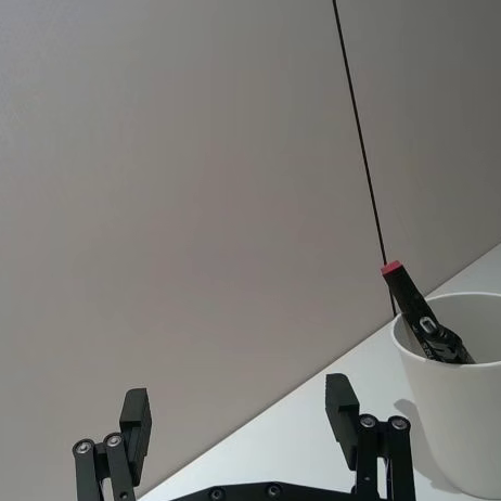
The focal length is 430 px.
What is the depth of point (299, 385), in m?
0.447
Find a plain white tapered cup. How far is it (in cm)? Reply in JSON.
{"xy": [483, 409], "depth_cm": 24.9}
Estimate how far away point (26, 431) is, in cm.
31.2
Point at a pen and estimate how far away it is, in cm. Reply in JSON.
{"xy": [441, 346], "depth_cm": 24.8}
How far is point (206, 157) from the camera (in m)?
0.368
